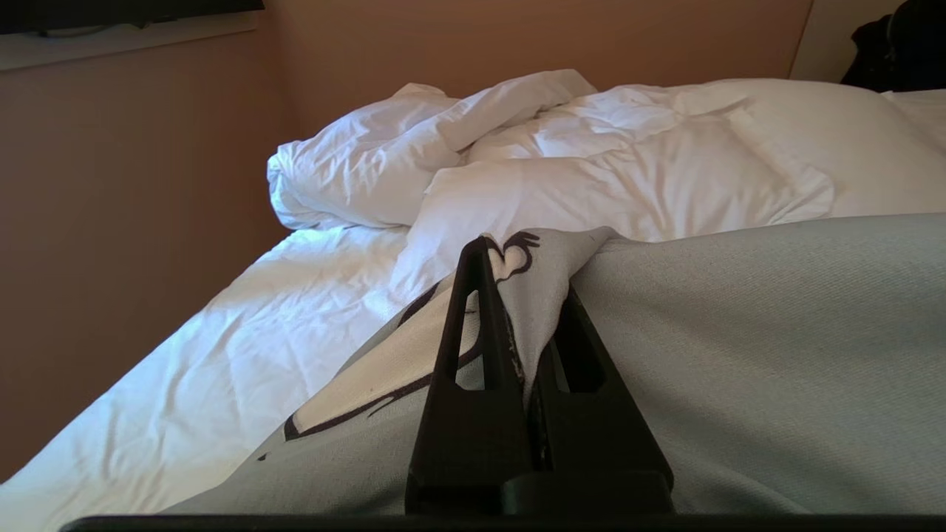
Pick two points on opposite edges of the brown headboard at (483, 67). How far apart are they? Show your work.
True size ≈ 240.5 cm
Edge pixels: (287, 67), (790, 67)
Size in pixels = 790 − 287 = 503 px
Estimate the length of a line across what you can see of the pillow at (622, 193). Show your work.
True size ≈ 69.2 cm
Edge pixels: (407, 235), (768, 165)
Size in pixels = √((768 − 407)² + (235 − 165)²) = 368 px
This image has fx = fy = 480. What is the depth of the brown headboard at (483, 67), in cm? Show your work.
Depth = focal length × true size ÷ size in pixels = 480 × 240.5 ÷ 503 = 229.5 cm
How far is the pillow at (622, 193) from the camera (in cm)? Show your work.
Depth = focal length × true size ÷ size in pixels = 480 × 69.2 ÷ 368 = 90.3 cm
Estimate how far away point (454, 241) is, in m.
0.915
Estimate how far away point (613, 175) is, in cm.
91.3
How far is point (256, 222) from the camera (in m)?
2.303
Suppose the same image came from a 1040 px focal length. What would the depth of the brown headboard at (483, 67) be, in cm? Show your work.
Depth = focal length × true size ÷ size in pixels = 1040 × 240.5 ÷ 503 = 497.3 cm
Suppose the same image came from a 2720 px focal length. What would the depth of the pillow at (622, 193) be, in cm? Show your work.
Depth = focal length × true size ÷ size in pixels = 2720 × 69.2 ÷ 368 = 511.5 cm
